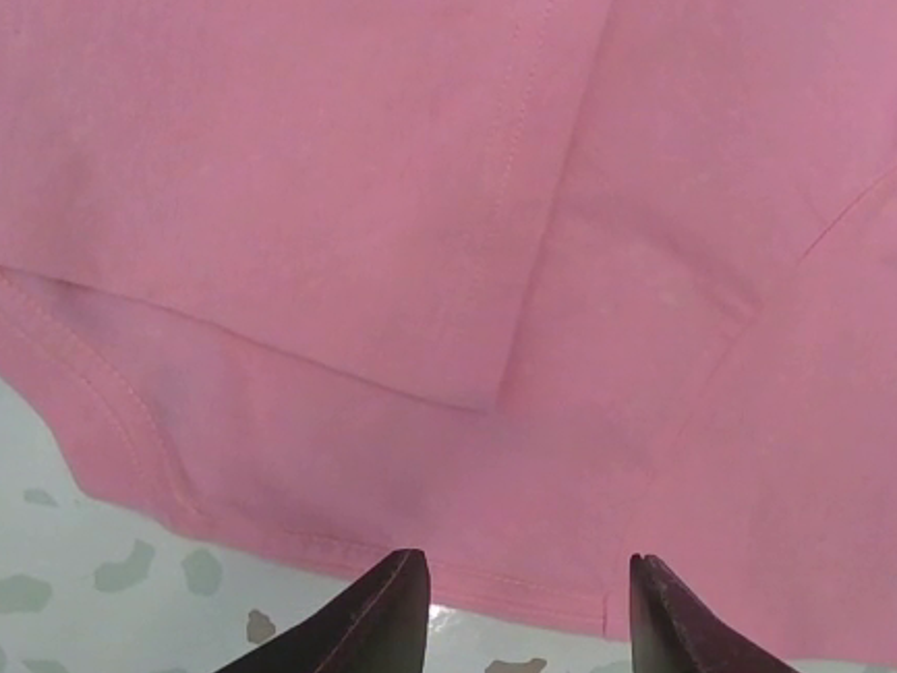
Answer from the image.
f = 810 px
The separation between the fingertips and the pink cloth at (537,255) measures 0.109 meters.
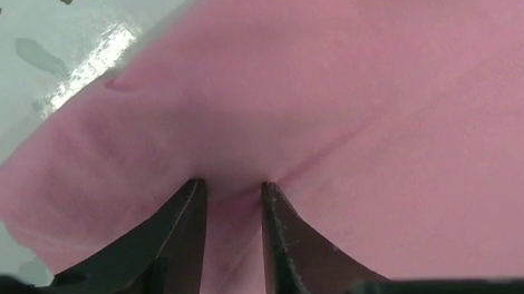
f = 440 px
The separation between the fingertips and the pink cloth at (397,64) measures 0.068 meters.
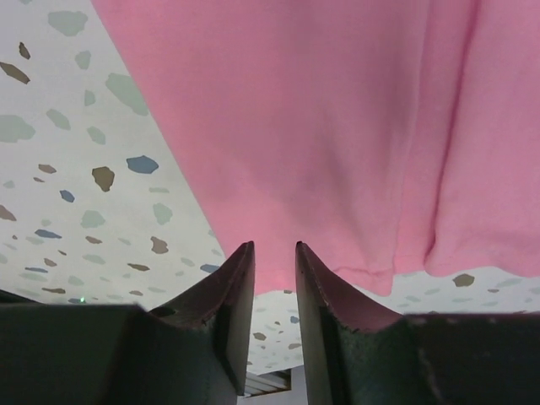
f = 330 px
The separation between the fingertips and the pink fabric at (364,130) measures 0.065 meters.
